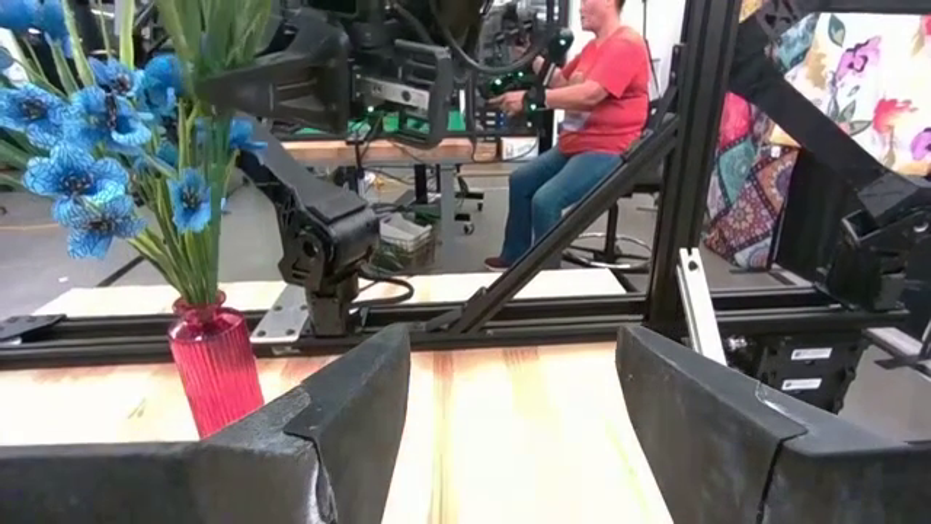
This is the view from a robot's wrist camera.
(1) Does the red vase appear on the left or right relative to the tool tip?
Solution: left
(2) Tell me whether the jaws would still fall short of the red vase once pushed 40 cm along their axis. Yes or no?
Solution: No
